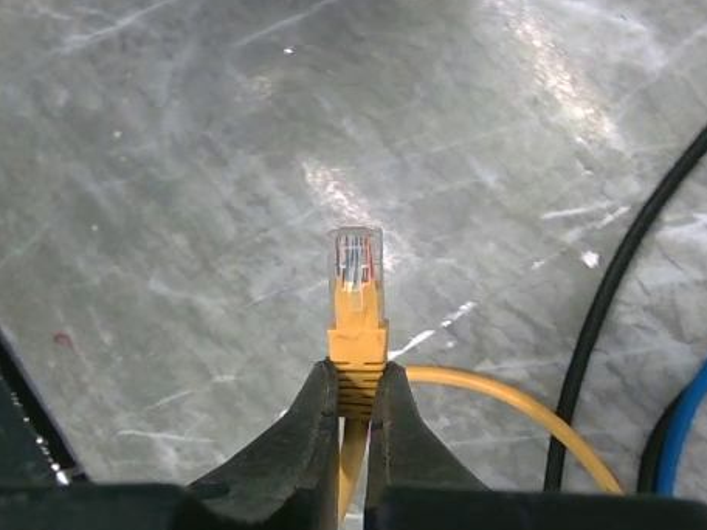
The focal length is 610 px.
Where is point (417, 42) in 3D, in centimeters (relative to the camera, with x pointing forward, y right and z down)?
(23.1, 2.4, -8.3)

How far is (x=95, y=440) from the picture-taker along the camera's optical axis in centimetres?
29.9

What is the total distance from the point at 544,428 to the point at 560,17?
14.9cm

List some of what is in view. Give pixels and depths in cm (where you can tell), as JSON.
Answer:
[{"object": "plug", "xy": [357, 282], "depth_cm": 13.0}, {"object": "yellow cable", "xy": [526, 399]}]

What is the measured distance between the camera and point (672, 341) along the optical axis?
0.208 metres

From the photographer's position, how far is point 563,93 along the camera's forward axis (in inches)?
8.47

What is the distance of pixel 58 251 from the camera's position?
0.974ft

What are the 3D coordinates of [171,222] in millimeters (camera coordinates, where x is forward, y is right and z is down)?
(274, -80, -18)

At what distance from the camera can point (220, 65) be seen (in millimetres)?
260

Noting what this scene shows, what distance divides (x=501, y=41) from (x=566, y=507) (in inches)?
8.46

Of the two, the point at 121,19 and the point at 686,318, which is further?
the point at 121,19

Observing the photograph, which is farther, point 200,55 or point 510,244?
point 200,55

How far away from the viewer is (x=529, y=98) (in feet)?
0.719

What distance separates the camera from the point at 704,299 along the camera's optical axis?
0.204 m

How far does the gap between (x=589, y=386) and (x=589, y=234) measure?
5.6 centimetres

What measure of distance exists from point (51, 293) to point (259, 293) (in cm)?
11.3

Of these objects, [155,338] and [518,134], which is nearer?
[518,134]

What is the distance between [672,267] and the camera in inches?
8.15
